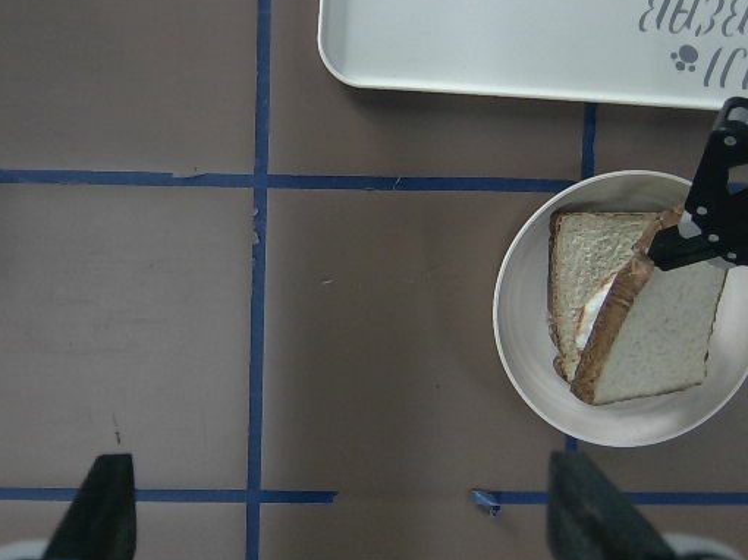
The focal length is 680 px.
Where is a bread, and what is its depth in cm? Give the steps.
Location: (646, 318)
Edge pixels: (635, 214), (640, 396)
Apparent size = √((640 − 635)² + (396 − 214)²) = 182 px
Physical size ≈ 12.7 cm
Depth = focal length × physical size ÷ apparent size = 680 × 12.7 ÷ 182 = 47.5 cm
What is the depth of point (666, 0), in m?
0.489
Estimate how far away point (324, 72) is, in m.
0.490
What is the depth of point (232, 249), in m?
0.499
